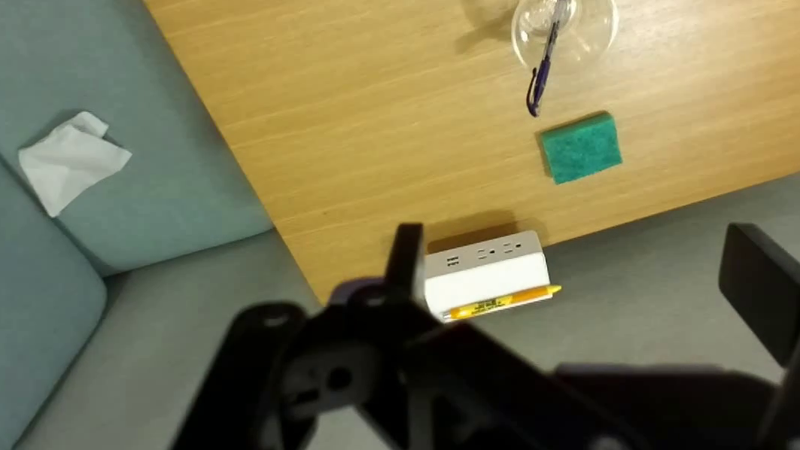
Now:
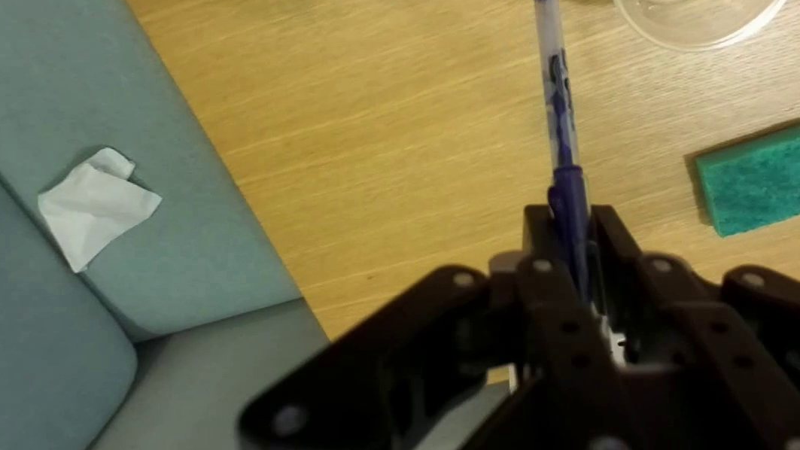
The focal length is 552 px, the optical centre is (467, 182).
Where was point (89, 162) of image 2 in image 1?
[70, 124]
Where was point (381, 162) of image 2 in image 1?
[334, 134]
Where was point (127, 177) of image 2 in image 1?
[101, 136]
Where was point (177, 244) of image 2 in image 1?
[145, 192]
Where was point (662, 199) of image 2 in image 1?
[520, 160]
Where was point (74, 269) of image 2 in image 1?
[51, 214]
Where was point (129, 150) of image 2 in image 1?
[104, 113]
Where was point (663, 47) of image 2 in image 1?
[518, 65]
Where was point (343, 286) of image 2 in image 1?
[305, 219]
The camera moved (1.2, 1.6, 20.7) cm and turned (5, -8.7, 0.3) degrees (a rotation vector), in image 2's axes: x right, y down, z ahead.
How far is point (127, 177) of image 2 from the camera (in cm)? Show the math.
Same point in image 1: (101, 136)
Lens distortion: small
Corrected for the turn = (101, 136) rotated by (-5, 8.7, -0.3) degrees = (212, 188)
Disparity in x = 212 − 127 = 85 px
Pixels from centre = 212 − 467 = -255 px
Depth = (focal length × move right − pixels from centre × move ahead) / disparity = (552 × 1.2 − (-255) × 20.7) / 85 = (662.4 − (-5278.5)) / 85 = 5940.9 / 85 = 69.9 cm
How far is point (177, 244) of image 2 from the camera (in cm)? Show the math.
Same point in image 1: (145, 192)
Lens distortion: small
Corrected for the turn = (145, 192) rotated by (-5, 8.7, -0.3) degrees = (248, 239)
Disparity in x = 248 − 177 = 71 px
Pixels from centre = 248 − 467 = -219 px
Depth = (focal length × move right − pixels from centre × move ahead) / disparity = (552 × 1.2 − (-219) × 20.7) / 71 = (662.4 − (-4533.3)) / 71 = 5195.7 / 71 = 73.2 cm
